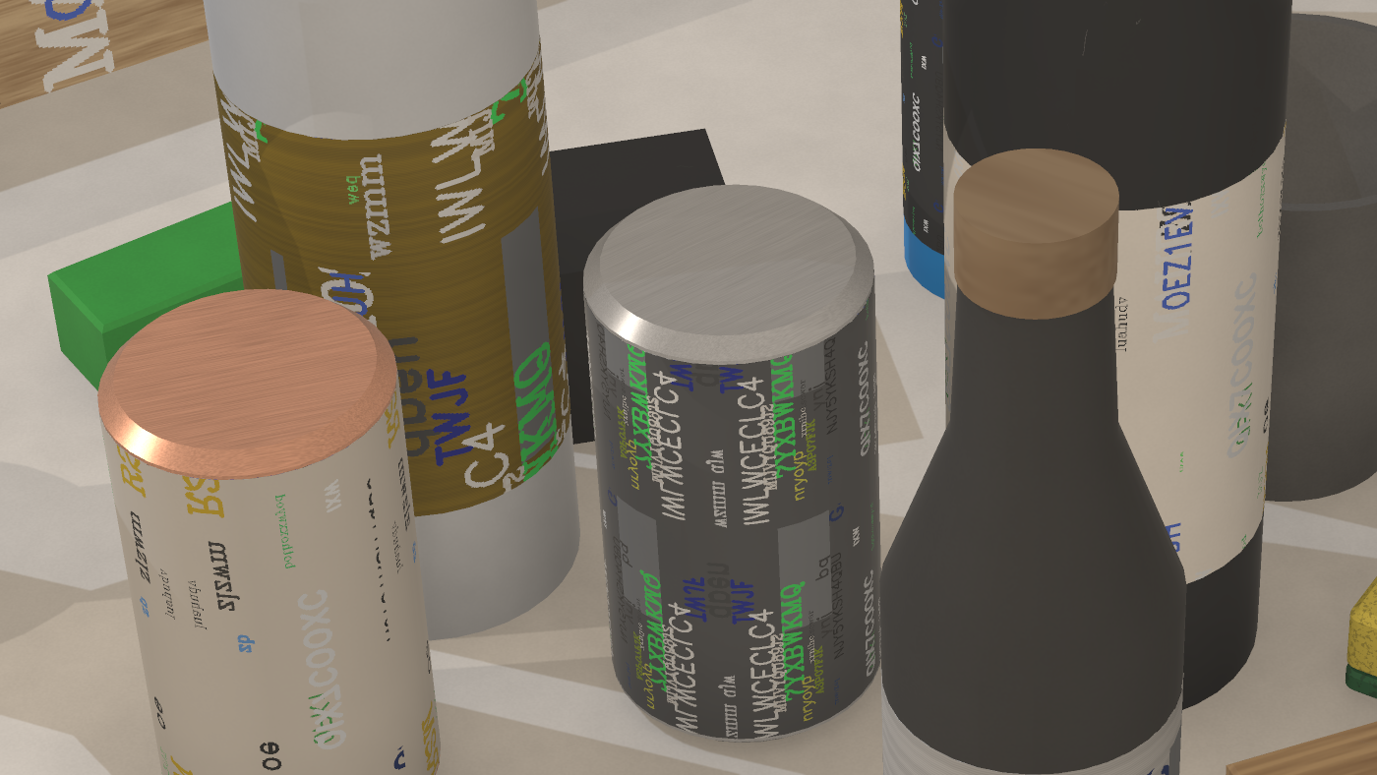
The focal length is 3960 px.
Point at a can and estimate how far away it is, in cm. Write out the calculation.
Position in the image: (271, 539)
Edges: (124, 557), (414, 523)
Span in pixels = √((414 − 124)² + (557 − 523)²) = 292 px
Actual span ≈ 6.5 cm
Depth = focal length × actual span ÷ span in pixels = 3960 × 6.5 ÷ 292 = 88.2 cm
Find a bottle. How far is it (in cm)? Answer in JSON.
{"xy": [1033, 511], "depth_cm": 74.1}
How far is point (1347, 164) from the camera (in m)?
1.016
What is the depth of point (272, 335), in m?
0.878
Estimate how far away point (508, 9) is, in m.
0.890
